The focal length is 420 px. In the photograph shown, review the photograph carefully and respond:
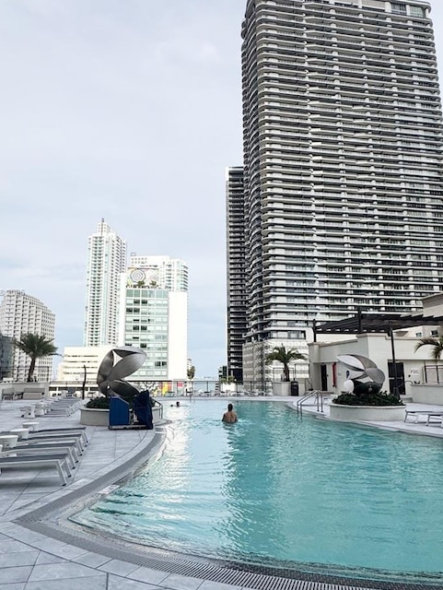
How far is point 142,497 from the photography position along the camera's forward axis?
7188 millimetres

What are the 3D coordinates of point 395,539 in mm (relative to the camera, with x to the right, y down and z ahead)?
(2270, 3210, 5624)

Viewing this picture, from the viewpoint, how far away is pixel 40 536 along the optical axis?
478cm

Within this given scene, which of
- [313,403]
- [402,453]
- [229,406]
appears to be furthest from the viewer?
[313,403]

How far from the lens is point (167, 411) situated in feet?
77.6

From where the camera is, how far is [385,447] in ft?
42.5

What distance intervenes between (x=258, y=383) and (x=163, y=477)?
37536 mm

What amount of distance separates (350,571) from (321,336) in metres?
63.9

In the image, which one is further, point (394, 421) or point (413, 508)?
point (394, 421)

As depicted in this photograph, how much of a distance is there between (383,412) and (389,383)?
599 inches

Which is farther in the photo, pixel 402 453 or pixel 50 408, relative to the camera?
pixel 50 408

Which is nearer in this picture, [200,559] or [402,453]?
[200,559]

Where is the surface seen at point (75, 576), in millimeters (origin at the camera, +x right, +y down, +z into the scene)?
(-1348, 2605, 3806)

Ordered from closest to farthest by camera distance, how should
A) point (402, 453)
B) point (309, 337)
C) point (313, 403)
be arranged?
point (402, 453) → point (313, 403) → point (309, 337)

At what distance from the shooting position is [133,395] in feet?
54.9

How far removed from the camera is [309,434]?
15.5 meters

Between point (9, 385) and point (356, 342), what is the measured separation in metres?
27.2

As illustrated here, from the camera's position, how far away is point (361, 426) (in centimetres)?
1779

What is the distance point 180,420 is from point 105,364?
191 inches

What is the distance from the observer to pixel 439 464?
1059cm

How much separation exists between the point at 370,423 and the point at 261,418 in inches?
199

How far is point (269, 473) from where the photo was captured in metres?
9.49

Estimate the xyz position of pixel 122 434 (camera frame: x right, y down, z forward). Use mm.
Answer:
(-3288, 4611, 13625)
